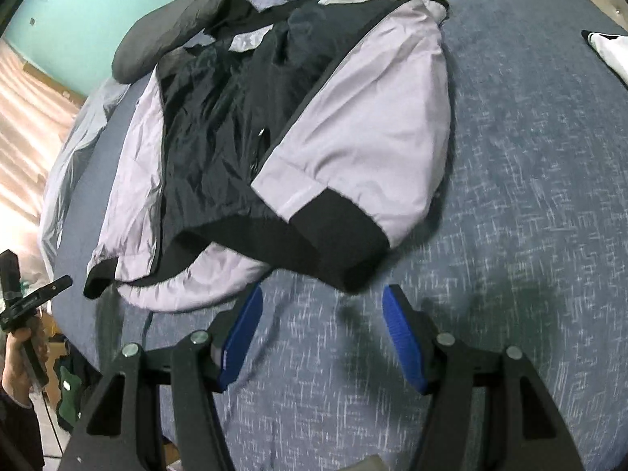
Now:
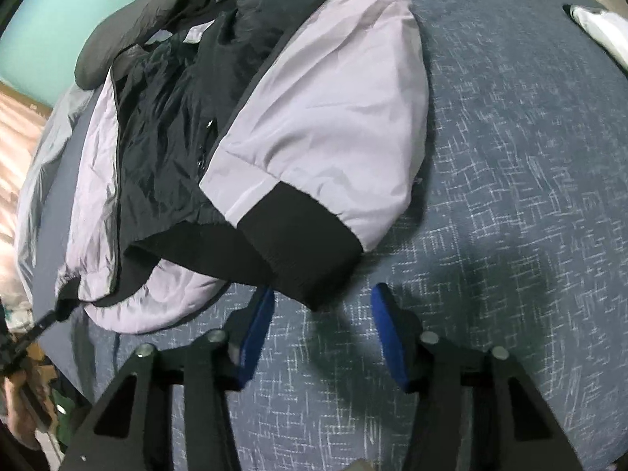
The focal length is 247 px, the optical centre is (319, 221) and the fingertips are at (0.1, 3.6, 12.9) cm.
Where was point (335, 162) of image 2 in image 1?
[372, 176]
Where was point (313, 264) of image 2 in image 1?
[351, 254]
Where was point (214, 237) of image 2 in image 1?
[265, 230]
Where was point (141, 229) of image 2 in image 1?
[187, 219]
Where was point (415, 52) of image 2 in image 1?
[441, 85]
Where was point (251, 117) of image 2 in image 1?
[302, 132]
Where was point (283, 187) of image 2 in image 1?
[329, 192]
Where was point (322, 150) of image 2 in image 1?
[362, 166]
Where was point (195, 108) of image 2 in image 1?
[246, 117]
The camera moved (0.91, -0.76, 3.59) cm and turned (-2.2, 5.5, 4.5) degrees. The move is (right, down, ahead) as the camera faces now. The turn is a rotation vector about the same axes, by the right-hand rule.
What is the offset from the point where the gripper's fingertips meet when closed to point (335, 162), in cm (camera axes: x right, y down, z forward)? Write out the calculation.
Same point in image 1: (372, 176)
Lens distortion: small
Corrected for the turn = (372, 176) rotated by (2.2, -5.5, -4.5) degrees = (344, 164)
Disparity in x = 344 - 335 = 9 px, too small to triangulate
Estimated depth ≈ 13.7 cm
Right of the camera = (x - centre x) · depth / focal length = (335 - 319) · 13.7 / 247 = 0.9 cm
Down from the camera = (y - centre y) · depth / focal length = (162 - 221) · 13.7 / 247 = -3.3 cm
Offset = (right, down, depth) - fingertips = (0.9, -3.3, 13.7) - (0.1, 3.6, 12.9) = (0.8, -6.9, 0.8) cm
Between the fingers? no
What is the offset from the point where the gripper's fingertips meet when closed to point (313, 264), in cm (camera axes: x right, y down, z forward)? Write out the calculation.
Same point in image 1: (351, 254)
Lens distortion: small
Corrected for the turn = (351, 254) rotated by (2.2, -5.5, -4.5) degrees = (329, 243)
Disparity in y = 243 - 264 = -21 px
Pixels from centre = 243 - 221 = 22 px
Depth = (focal length · move down - pixels from centre · move ahead) / disparity = (247 · (-0.76) - 22 · 3.59) / (-21) = (-187.72 - 78.98) / (-21) = -266.7 / (-21) = 12.7 cm
Right of the camera = (x - centre x) · depth / focal length = (313 - 319) · 12.7 / 247 = -0.3 cm
Down from the camera = (y - centre y) · depth / focal length = (264 - 221) · 12.7 / 247 = 2.2 cm
Offset = (right, down, depth) - fingertips = (-0.3, 2.2, 12.7) - (0.1, 3.6, 12.9) = (-0.4, -1.4, -0.2) cm
Between the fingers? maybe
